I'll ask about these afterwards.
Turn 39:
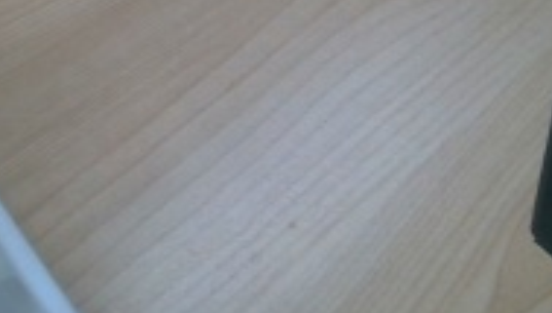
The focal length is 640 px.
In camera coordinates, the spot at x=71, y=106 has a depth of 24.5 cm.
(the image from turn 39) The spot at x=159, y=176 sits 23.6 cm from the camera.
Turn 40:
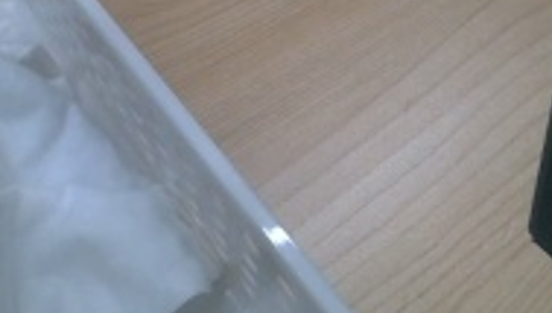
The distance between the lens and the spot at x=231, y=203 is 16.7 cm.
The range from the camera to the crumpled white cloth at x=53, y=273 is 21.5 cm.
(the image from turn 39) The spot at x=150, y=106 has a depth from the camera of 24.7 cm.
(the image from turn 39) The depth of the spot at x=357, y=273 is 22.7 cm.
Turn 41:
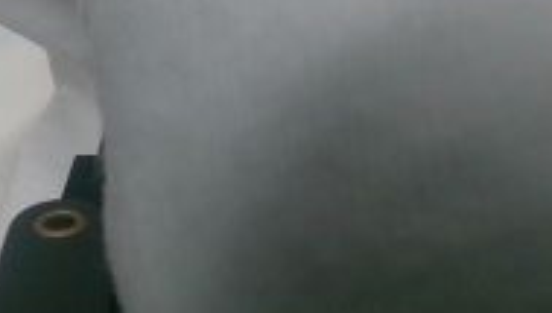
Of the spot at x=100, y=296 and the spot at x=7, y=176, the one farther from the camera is the spot at x=7, y=176.
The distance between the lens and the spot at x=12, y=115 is 18.6 cm.
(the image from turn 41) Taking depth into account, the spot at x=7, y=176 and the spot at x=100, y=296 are 12.9 cm apart.
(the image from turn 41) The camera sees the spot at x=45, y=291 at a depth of 6.8 cm.
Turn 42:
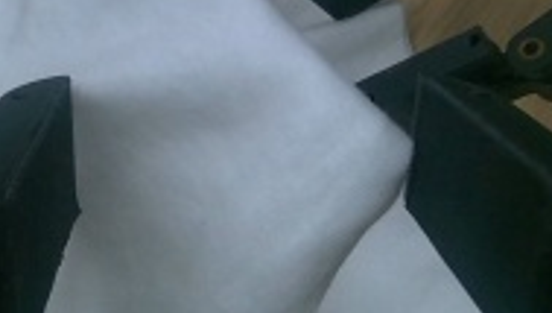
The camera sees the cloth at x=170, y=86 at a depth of 9.1 cm.
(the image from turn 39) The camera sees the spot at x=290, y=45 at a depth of 26.1 cm.
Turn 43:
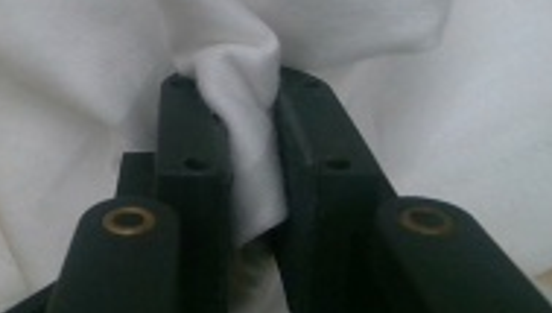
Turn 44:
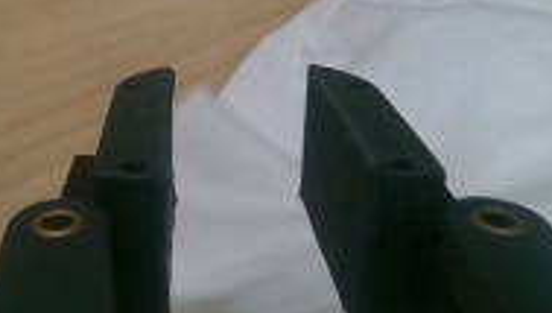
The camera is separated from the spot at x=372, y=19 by 25.2 cm.
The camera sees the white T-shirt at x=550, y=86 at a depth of 23.1 cm.
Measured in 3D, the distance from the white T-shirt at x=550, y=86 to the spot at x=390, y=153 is 17.1 cm.
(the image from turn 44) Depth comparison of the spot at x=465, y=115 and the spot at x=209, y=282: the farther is the spot at x=465, y=115.
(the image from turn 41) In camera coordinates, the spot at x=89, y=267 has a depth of 7.3 cm.
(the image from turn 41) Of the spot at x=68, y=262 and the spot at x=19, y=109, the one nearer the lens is the spot at x=68, y=262.
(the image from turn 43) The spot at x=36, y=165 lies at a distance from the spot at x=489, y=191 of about 8.3 cm.
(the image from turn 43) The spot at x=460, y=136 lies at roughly 11.5 cm from the camera.
